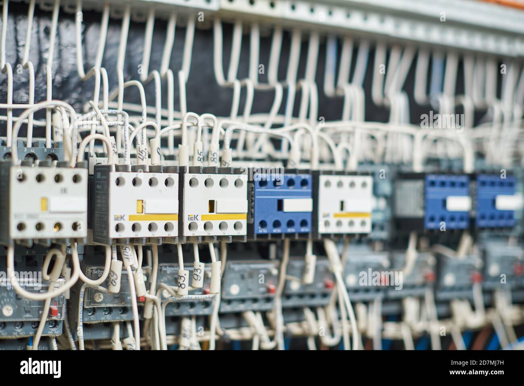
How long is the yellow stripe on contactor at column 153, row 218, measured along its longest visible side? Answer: About 0.026 m
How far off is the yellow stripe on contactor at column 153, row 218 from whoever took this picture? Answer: About 0.436 m
